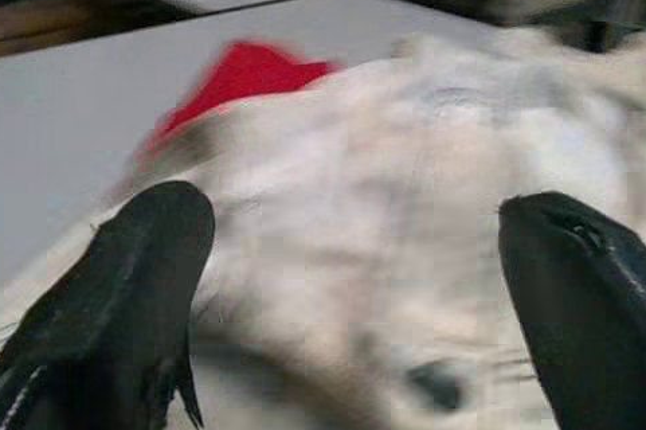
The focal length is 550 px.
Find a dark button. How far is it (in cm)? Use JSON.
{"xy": [437, 379], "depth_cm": 15.8}
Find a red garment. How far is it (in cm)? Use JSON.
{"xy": [253, 67], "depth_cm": 41.6}
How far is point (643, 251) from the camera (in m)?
0.072
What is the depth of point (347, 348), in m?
0.156
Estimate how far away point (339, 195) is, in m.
0.193
